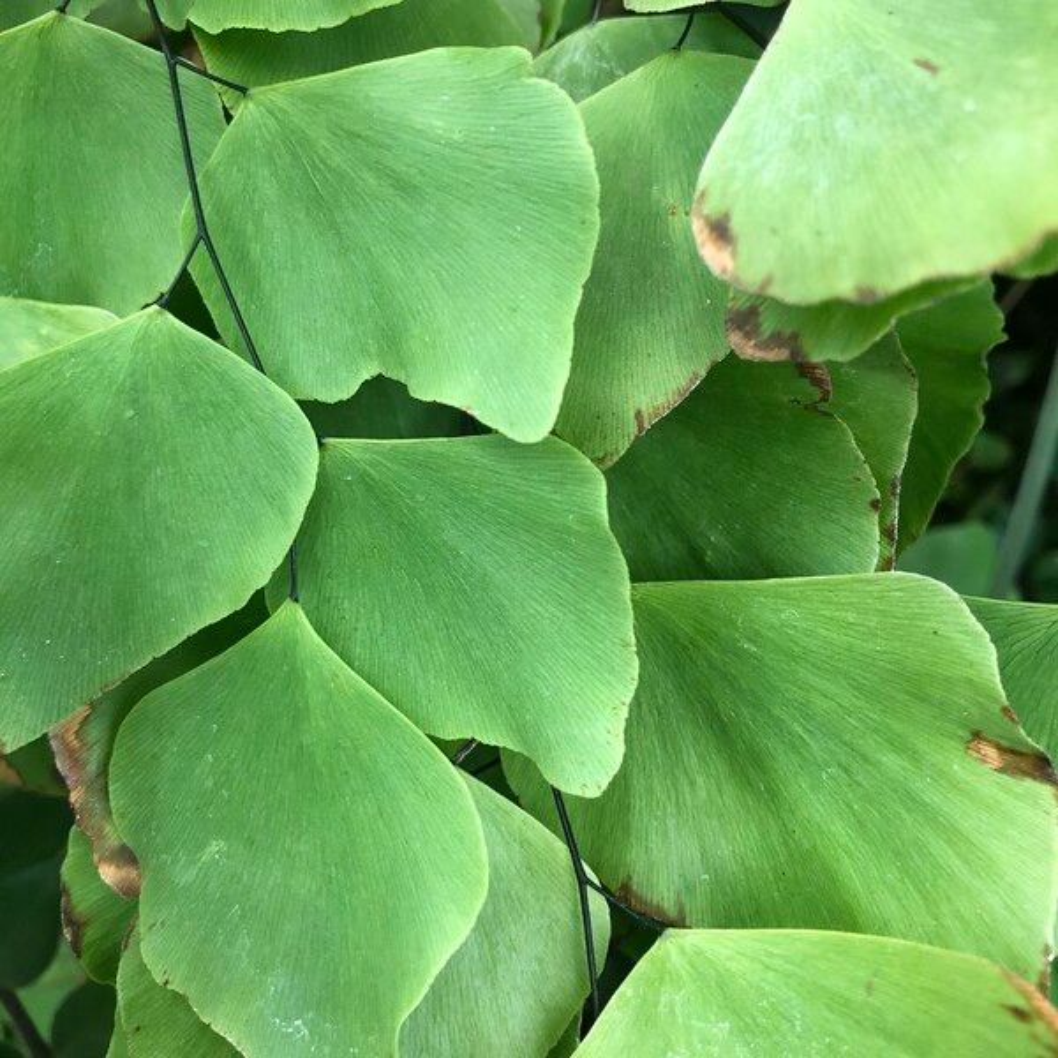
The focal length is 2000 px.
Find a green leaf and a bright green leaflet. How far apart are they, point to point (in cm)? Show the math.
Green leaf: pixel (826, 769), depth: about 23.2 cm
Bright green leaflet: pixel (648, 253), depth: about 23.7 cm
Difference across the image: about 6.4 cm
Depth difference = 23.7 - 23.2 = 0.5 cm
Total distance = sqrt(difference across the image^2 + depth difference^2) = sqrt(6.4^2 + 0.5^2) = 6.4 cm
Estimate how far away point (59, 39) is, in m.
0.250
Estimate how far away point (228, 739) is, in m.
0.232
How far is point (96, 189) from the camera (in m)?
0.246
